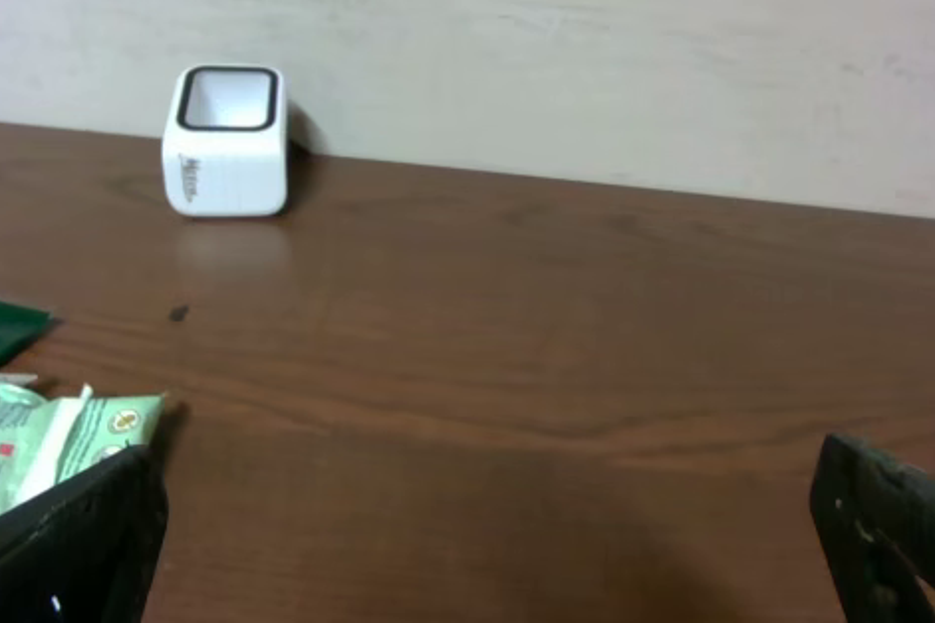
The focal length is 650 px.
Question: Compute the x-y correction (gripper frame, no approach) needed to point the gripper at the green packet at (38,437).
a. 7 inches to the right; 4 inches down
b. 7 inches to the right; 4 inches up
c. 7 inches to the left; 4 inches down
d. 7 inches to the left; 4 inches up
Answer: c.

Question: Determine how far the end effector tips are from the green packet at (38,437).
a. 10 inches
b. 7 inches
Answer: a.

